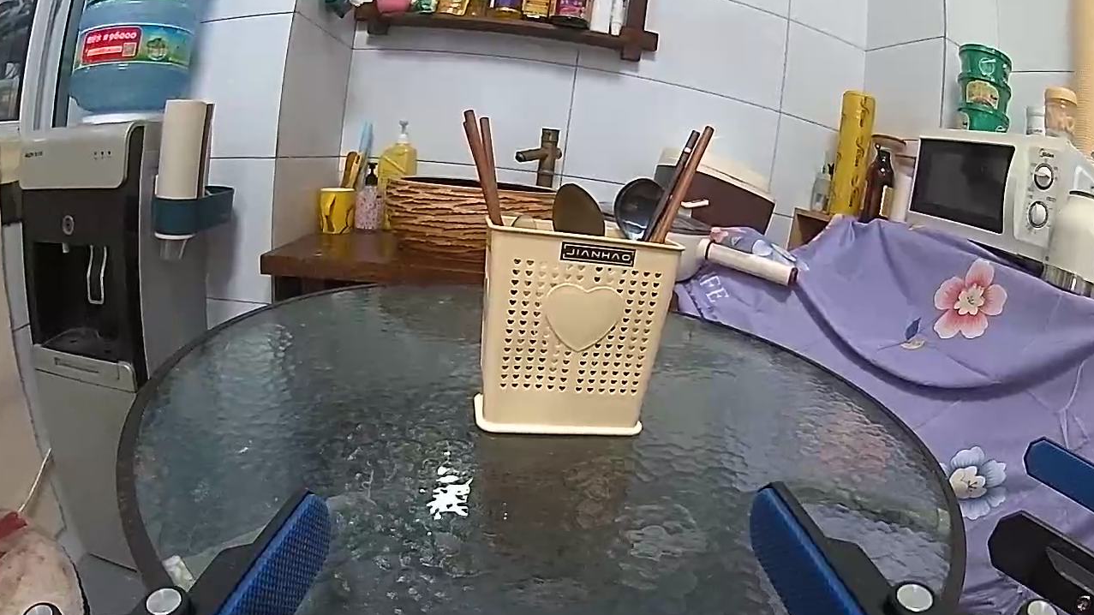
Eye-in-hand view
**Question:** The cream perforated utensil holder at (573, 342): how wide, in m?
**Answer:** 0.133 m.

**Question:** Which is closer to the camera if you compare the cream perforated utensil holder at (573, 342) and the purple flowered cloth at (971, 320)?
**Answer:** The cream perforated utensil holder.

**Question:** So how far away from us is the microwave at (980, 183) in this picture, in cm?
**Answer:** 76.9 cm.

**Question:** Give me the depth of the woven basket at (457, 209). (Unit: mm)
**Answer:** 920 mm.

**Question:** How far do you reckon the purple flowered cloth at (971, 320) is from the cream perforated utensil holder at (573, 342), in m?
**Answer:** 0.784 m.

